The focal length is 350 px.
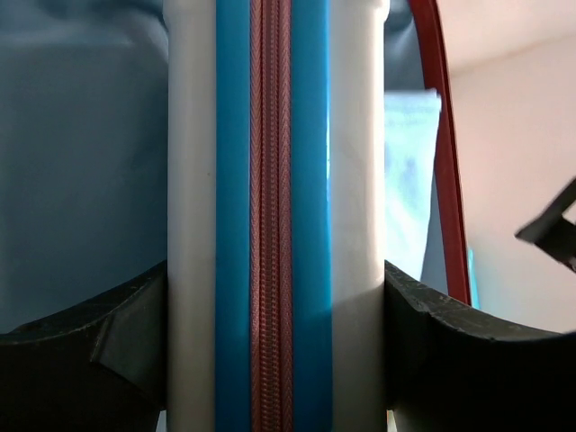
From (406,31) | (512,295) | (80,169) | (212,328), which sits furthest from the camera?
(512,295)

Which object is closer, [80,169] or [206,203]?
[206,203]

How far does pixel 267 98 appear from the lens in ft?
0.333

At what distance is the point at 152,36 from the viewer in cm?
17.2

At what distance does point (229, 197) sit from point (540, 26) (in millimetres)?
746

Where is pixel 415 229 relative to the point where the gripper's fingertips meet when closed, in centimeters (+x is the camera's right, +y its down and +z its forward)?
(12.7, -0.8, 19.3)

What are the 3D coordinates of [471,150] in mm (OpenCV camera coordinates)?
(446, -173, 863)

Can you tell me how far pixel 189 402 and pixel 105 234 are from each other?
99 millimetres

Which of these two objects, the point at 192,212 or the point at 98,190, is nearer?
the point at 192,212

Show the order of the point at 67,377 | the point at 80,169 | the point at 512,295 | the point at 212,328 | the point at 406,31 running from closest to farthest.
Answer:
the point at 67,377
the point at 212,328
the point at 80,169
the point at 406,31
the point at 512,295

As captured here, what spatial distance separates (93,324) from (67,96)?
0.124 m

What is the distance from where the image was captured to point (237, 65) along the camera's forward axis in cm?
10.1

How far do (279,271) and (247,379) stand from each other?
0.102 feet

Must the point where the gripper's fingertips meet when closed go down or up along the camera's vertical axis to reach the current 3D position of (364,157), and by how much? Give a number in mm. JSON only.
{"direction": "up", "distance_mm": 35}

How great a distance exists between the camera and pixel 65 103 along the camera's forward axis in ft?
0.505

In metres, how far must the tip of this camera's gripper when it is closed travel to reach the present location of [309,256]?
0.052

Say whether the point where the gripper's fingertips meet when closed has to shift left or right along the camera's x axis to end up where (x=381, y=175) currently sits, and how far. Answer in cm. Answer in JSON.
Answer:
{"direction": "right", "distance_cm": 3.3}

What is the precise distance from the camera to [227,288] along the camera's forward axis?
9.9cm

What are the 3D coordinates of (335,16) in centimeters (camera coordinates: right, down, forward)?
(1.3, -6.0, 10.2)

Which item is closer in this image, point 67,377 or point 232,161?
point 67,377

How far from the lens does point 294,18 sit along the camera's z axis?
102 millimetres

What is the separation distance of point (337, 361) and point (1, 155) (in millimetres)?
147

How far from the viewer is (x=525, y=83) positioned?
2.517 ft

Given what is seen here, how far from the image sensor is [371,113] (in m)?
0.105

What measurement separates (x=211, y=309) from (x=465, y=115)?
920 mm

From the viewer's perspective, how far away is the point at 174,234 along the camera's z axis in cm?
10.3

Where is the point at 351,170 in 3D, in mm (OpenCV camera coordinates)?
(18, -15, 102)
